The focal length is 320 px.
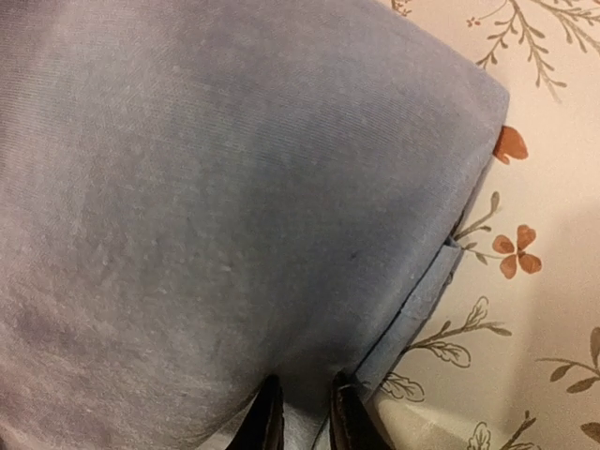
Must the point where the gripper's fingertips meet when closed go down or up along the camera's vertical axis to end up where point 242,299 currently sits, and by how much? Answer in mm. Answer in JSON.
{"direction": "up", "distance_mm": 33}

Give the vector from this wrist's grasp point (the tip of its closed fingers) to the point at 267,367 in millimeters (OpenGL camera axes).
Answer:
(-11, 11, 10)

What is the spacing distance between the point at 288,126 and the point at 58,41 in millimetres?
78

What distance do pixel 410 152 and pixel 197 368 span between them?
8.1 centimetres

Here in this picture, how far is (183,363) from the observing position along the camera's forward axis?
81mm

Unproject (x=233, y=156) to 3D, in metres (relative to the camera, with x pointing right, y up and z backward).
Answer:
(-0.016, 0.016, -0.072)

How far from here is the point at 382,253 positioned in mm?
78

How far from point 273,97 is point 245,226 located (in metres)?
0.031

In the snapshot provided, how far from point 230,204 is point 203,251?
0.013 meters

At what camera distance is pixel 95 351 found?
0.080 m

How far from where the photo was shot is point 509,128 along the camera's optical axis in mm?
65

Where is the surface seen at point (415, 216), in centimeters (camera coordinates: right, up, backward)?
(2.8, 0.2, -7.6)

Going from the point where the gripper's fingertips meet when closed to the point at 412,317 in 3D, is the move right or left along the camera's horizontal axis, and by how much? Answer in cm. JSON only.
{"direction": "right", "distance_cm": 2.8}

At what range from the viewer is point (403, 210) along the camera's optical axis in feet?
0.249

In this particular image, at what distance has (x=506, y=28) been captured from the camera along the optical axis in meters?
0.064

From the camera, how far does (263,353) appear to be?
3.25 inches

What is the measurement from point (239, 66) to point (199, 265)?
0.050m

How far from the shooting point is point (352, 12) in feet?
0.237

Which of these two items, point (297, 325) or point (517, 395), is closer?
point (517, 395)

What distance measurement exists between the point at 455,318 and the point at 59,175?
112mm

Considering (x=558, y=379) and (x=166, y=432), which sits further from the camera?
(x=166, y=432)

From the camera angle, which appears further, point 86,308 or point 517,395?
point 86,308

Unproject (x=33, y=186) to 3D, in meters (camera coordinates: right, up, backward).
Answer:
(-0.079, 0.011, -0.070)

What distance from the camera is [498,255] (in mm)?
64

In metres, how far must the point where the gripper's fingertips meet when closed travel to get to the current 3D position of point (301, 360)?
0.016
